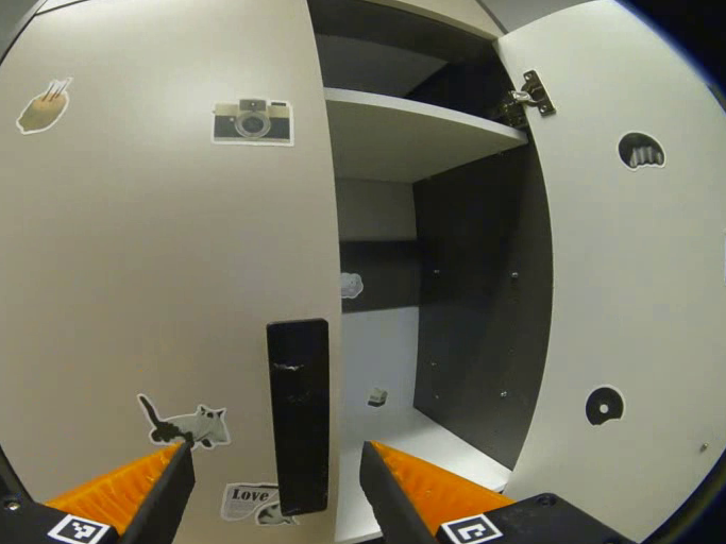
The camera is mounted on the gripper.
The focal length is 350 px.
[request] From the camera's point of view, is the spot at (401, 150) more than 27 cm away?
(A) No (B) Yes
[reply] B
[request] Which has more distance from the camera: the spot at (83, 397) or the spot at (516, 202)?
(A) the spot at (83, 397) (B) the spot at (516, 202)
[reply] B
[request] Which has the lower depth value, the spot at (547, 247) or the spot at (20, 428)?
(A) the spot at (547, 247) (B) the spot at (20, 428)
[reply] B
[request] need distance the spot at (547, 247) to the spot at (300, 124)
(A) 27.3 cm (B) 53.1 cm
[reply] A
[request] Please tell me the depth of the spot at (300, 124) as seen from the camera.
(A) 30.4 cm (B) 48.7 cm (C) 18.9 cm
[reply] C
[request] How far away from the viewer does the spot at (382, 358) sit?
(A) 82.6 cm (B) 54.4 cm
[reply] B
